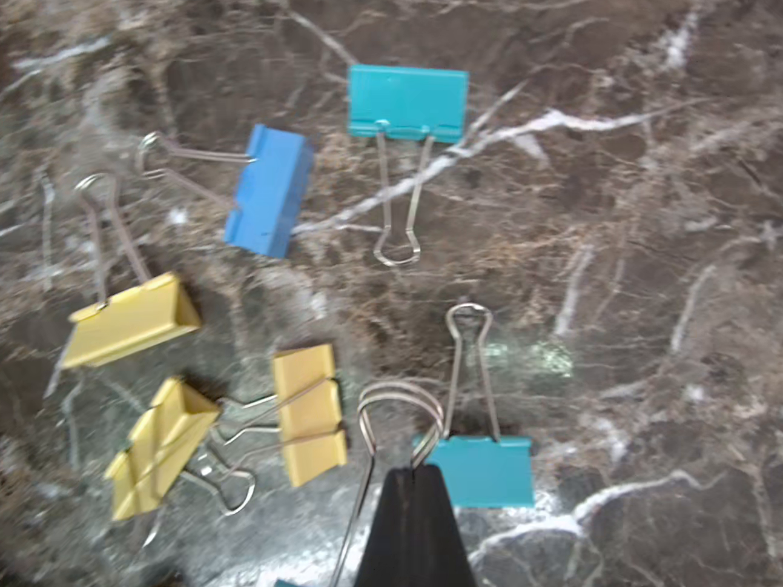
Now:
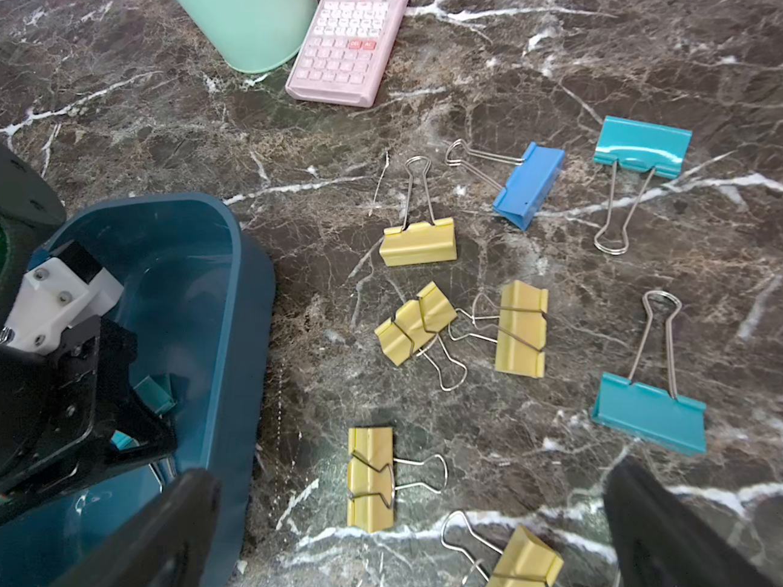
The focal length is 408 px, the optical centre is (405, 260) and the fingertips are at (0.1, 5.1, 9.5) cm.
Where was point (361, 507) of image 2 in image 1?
out of view
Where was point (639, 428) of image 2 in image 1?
[461, 494]
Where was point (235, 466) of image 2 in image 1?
out of view
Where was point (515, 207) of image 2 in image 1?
[253, 241]
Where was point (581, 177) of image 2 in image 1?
[343, 159]
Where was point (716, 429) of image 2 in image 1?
[545, 451]
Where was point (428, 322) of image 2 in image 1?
[177, 443]
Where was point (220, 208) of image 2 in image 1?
out of view
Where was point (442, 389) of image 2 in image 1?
[228, 513]
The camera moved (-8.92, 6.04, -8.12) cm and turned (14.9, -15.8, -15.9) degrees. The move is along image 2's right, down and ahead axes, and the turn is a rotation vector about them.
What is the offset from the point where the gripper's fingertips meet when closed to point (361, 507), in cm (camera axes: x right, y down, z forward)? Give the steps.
Same point in image 1: out of view, so can't triangulate
Depth ≈ 23.5 cm
Right of the camera ≈ -2.5 cm
Down from the camera ≈ 13.3 cm
From the fingertips = (right, down, depth) − fingertips = (-2.5, 13.3, 23.5) − (0.1, 5.1, 9.5) = (-2.6, 8.2, 14.0) cm
Between the fingers? no
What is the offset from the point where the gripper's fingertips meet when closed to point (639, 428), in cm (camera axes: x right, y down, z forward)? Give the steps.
Same point in image 1: (461, 494)
Lens distortion: small
Corrected for the turn = (461, 494) rotated by (-14.9, 15.8, 15.9) degrees = (503, 714)
Shift in y = 714 − 428 = 286 px
Pixels from centre = 714 − 260 = 454 px
Depth = (focal length × move down − pixels from centre × move ahead) / shift = (408 × 6.04 − 454 × (-8.12)) / 286 = (2464.32 − (-3686.48)) / 286 = 6150.8 / 286 = 21.5 cm
Right of the camera ≈ 12.4 cm
Down from the camera ≈ 8.3 cm
From the fingertips = (right, down, depth) − fingertips = (12.4, 8.3, 21.5) − (0.1, 5.1, 9.5) = (12.3, 3.2, 12.0) cm
Between the fingers? no
